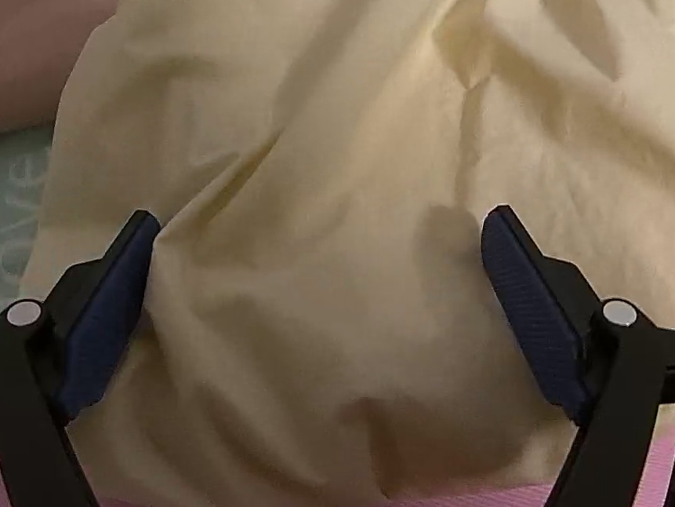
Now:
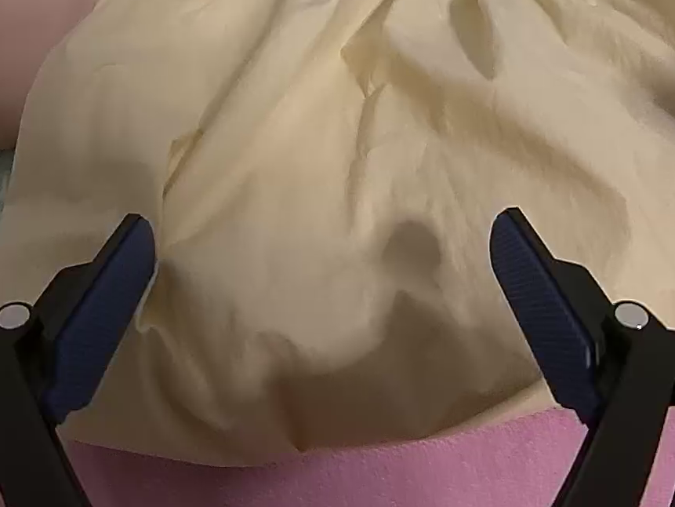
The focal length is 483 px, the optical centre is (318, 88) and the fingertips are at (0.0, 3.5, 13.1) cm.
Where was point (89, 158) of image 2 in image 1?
[146, 142]
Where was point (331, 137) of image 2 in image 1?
[431, 136]
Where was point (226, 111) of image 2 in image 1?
[318, 102]
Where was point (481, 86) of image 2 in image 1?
[603, 85]
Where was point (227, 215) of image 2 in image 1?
[317, 219]
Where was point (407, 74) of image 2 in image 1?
[516, 65]
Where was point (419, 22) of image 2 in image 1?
[518, 5]
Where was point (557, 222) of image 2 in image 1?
out of view
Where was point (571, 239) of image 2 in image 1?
out of view
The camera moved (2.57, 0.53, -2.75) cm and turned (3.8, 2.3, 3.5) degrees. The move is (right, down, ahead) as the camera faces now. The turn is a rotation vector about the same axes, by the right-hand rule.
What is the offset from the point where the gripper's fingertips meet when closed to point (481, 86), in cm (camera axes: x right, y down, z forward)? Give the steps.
In image 1: (603, 85)
Lens distortion: too large to triangulate
Estimated depth ≈ 15.9 cm
Right of the camera ≈ 5.6 cm
Down from the camera ≈ 0.0 cm
Offset = (right, down, depth) - fingertips = (5.6, 0.0, 15.9) - (0.0, 3.5, 13.1) = (5.6, -3.5, 2.8) cm
Between the fingers? no
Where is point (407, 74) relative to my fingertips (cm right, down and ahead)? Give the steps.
In image 1: (516, 65)
Lens distortion: too large to triangulate
Estimated depth ≈ 17.3 cm
Right of the camera = (x - centre x) * depth / focal length = (407 - 318) * 17.3 / 483 = 3.2 cm
Down from the camera = (y - centre y) * depth / focal length = (74 - 88) * 17.3 / 483 = -0.5 cm
Offset = (right, down, depth) - fingertips = (3.2, -0.5, 17.3) - (0.0, 3.5, 13.1) = (3.2, -4.0, 4.2) cm
Between the fingers? no
